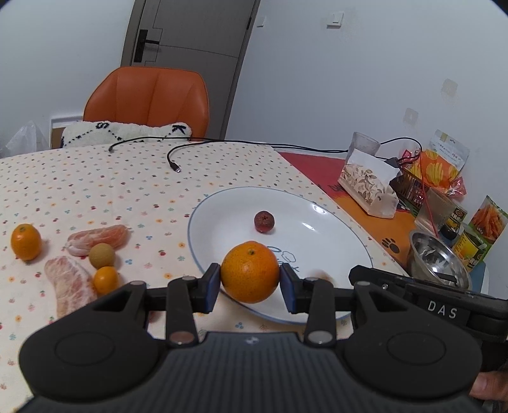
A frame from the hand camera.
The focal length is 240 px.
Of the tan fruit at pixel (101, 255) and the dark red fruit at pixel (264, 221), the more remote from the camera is the dark red fruit.
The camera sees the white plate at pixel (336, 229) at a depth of 0.30 m.
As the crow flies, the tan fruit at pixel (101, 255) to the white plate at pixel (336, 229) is 0.27 m.
